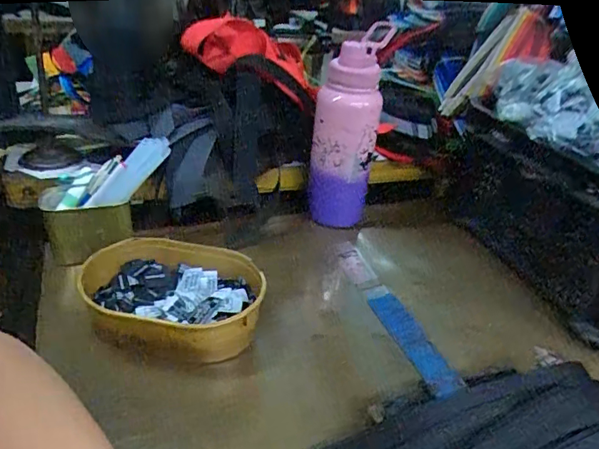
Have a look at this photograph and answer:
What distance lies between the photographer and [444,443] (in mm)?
360

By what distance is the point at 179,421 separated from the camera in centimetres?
43.7

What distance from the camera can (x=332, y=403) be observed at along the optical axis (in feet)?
1.531

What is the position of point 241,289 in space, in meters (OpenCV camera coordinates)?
(-0.062, 0.071, 0.528)

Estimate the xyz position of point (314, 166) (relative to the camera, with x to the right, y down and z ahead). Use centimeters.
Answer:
(2.0, -8.1, 67.4)

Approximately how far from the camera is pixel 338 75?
2.005 ft

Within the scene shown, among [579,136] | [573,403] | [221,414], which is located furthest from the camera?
[579,136]

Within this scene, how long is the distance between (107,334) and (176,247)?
0.125 meters

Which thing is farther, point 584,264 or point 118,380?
point 584,264

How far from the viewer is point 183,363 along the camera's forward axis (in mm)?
463

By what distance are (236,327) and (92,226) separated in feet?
0.734

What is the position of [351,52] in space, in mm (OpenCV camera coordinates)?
(63, -211, 601)

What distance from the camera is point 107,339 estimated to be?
0.458 m

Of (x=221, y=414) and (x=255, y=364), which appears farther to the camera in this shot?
(x=255, y=364)

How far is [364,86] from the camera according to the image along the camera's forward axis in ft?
2.007

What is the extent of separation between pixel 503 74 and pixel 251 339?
0.507 m

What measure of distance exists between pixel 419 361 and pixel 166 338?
231 millimetres

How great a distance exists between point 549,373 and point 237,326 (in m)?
0.274

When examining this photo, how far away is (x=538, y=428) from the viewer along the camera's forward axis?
1.124 feet

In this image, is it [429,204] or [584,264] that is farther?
[429,204]

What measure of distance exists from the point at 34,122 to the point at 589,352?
2.218ft

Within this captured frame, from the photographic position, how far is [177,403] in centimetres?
44.8

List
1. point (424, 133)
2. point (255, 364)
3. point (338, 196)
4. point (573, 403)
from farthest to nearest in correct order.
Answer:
point (424, 133), point (338, 196), point (255, 364), point (573, 403)
